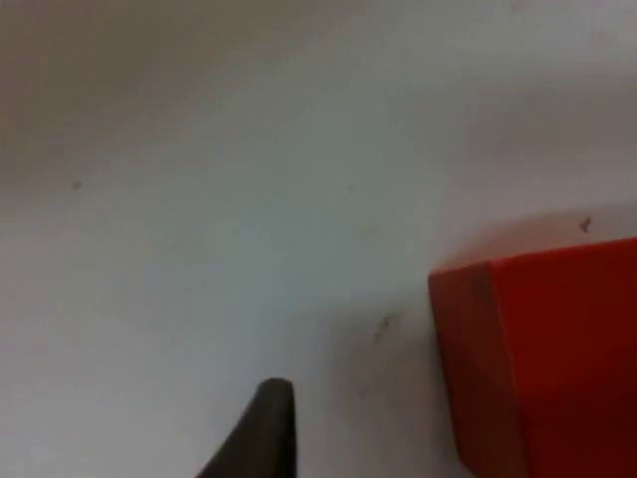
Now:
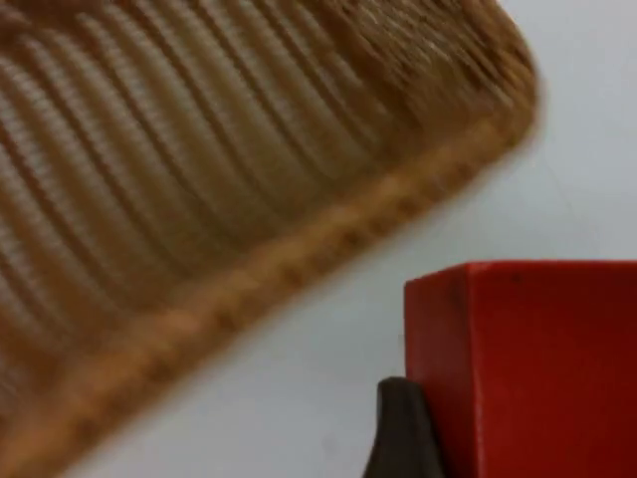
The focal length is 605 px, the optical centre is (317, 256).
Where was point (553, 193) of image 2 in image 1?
out of view
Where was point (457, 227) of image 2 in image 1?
out of view
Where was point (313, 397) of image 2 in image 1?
[349, 249]
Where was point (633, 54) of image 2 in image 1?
out of view
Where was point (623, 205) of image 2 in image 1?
out of view
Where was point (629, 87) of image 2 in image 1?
out of view
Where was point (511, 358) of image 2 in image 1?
moved
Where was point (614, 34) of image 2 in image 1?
out of view
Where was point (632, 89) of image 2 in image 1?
out of view
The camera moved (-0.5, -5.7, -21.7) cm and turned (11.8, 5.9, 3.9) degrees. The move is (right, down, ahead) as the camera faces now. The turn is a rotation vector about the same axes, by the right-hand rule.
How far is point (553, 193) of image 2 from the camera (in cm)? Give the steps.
Match in image 1: out of view, so can't triangulate
Depth by eye ≈ 45.1 cm
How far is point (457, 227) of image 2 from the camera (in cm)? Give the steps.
Match in image 1: out of view, so can't triangulate
Depth by eye ≈ 42.9 cm
